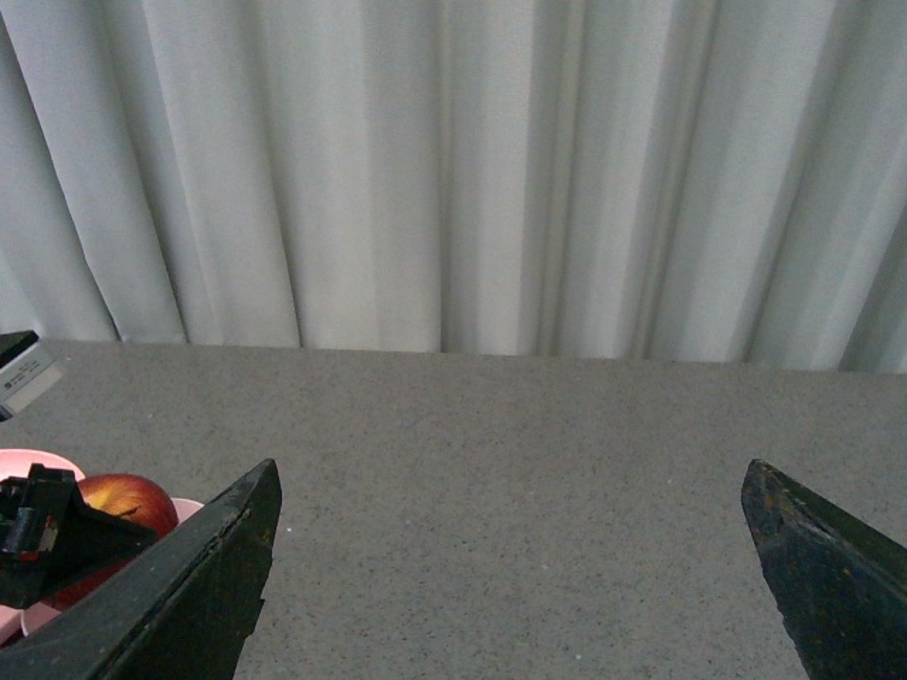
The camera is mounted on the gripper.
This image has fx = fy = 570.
Aim at the apple image vertical direction: Down
TCP lateral offset to the apple: Left by 0.209 metres
